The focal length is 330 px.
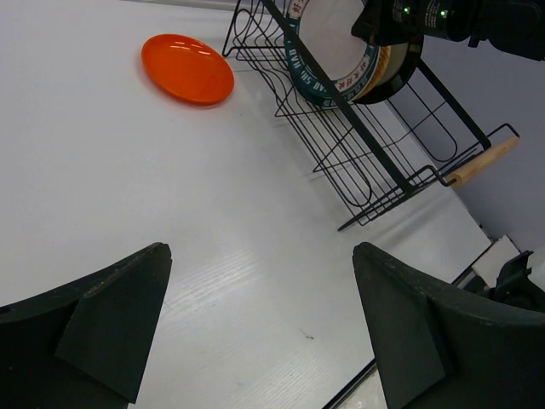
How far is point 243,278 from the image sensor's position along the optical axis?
0.414 meters

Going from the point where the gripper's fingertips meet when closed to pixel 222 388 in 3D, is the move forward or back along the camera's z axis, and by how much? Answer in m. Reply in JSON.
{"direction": "forward", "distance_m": 0.194}

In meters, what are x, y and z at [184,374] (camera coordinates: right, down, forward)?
(-0.091, 0.166, 0.334)

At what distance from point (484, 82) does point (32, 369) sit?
0.854 m

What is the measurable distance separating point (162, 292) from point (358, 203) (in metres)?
0.479

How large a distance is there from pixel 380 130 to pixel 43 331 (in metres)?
0.739

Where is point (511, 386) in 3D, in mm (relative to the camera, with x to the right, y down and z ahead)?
(40, 30, 56)

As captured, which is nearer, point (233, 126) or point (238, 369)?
point (238, 369)

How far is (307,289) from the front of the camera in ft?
1.475

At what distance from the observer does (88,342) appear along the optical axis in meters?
0.083

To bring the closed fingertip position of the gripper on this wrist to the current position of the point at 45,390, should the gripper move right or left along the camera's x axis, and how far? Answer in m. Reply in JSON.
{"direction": "left", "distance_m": 0.043}

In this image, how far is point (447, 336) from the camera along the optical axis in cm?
7.0

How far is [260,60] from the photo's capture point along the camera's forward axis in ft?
2.142

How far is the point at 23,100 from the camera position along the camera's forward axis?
1.284 ft

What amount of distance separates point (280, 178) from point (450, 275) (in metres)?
0.361

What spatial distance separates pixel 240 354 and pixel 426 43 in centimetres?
76.9

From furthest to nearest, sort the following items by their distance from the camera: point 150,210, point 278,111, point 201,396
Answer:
point 278,111 → point 150,210 → point 201,396

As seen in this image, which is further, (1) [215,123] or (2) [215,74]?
(2) [215,74]

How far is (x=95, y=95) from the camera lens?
44.0 cm

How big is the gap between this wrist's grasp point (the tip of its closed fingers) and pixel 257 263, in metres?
0.288

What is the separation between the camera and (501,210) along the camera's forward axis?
741mm

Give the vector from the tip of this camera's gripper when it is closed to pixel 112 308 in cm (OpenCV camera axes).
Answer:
(-4.1, 1.2, -5.4)

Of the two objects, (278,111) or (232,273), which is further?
(278,111)

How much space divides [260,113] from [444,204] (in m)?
0.438

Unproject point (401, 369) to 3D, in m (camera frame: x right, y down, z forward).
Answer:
(0.036, 0.046, 0.095)

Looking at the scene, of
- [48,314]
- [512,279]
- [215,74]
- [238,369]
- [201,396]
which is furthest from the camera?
[215,74]

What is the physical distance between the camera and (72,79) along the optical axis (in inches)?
17.14
